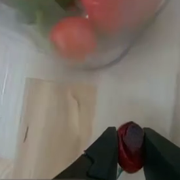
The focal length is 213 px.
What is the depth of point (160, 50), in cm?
12.3
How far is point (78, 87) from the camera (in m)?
0.125
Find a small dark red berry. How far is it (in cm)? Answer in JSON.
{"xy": [130, 147], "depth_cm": 9.8}
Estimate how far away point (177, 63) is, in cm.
12.2
